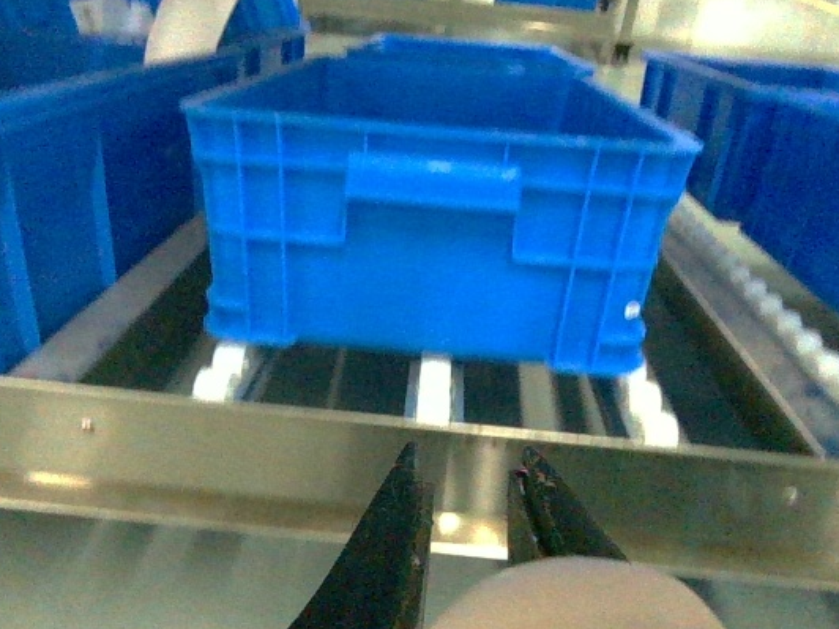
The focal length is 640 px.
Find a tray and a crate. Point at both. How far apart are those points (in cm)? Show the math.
Tray: pixel (429, 276), depth ≈ 41.4 cm
Crate: pixel (437, 213), depth ≈ 39.0 cm
Offset across the image ≈ 3.8 cm
Depth offset = 41.4 - 39.0 = 2.4 cm
Straight-line distance = sqrt(offset across the image^2 + depth offset^2) = sqrt(3.8^2 + 2.4^2) = 4.5 cm
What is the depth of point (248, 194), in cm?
39.3
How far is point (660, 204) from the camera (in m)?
0.384
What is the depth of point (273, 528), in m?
0.390
